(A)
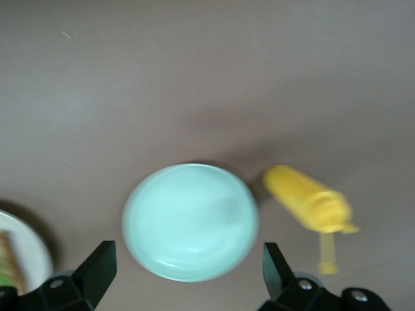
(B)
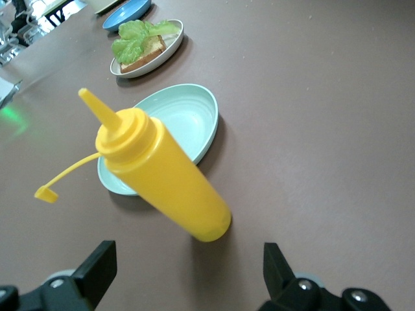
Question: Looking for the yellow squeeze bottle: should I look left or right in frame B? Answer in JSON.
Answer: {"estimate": "left"}

